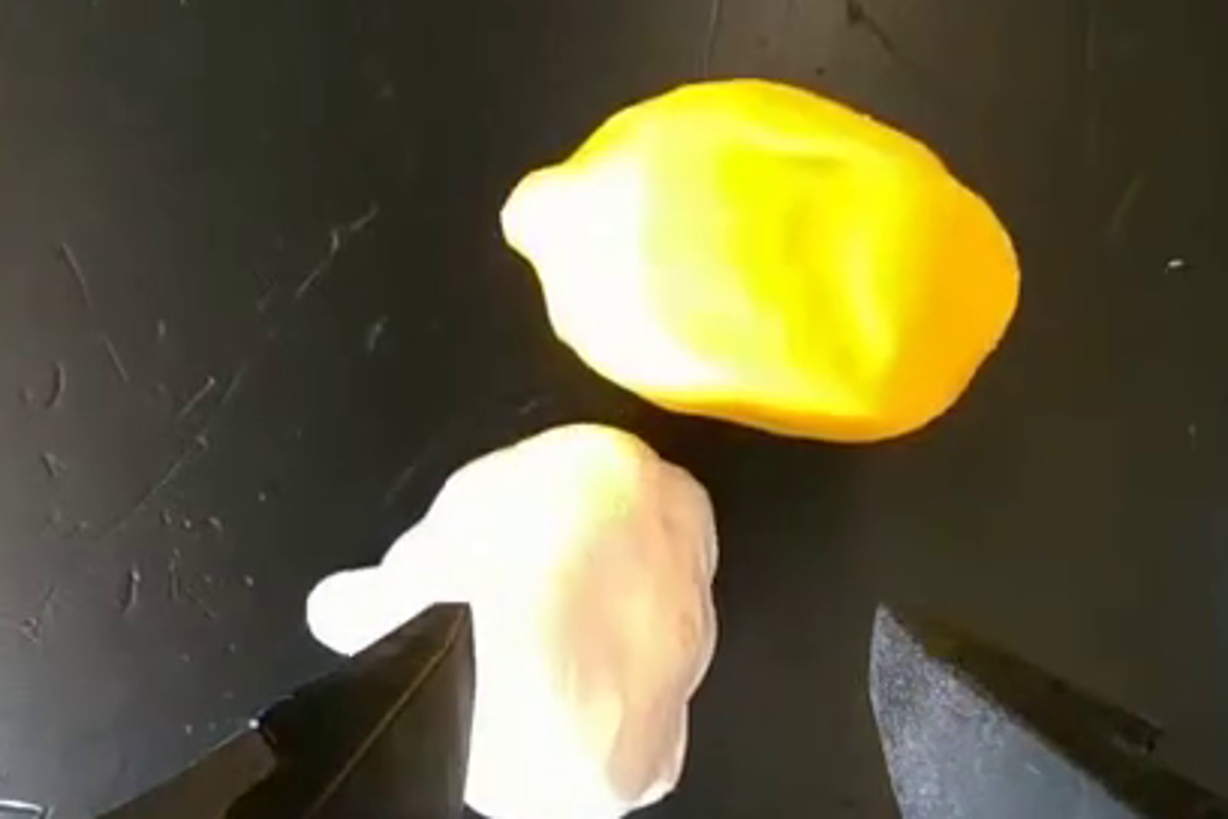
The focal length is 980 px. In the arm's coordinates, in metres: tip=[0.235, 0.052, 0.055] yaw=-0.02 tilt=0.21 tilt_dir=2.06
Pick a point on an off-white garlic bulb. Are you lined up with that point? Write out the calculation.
Off-white garlic bulb: at (567, 624)
Where the gripper would land: (688, 613)
Gap right in the picture ≈ -0.014 m
Gap up in the picture ≈ 0.001 m
Picture right, in the arm's axes = (cos(yaw), sin(yaw)) = (cos(-0.02), sin(-0.02)) = (1.000, -0.020)
Picture up, in the arm's axes = (-sin(yaw), cos(yaw)) = (0.020, 1.000)
Move = gap right × picture right + gap up × picture up = -0.014 × (1.000, -0.020) + 0.001 × (0.020, 1.000) = (-0.014, 0.001) m
New position = tip + move = (0.235, 0.052) + (-0.014, 0.001) = (0.221, 0.053) m
Length of the move = √((-0.014)² + 0.001²) = 0.014 m
Lined up (within 0.02 m)? 0.014 < 0.02, so yes
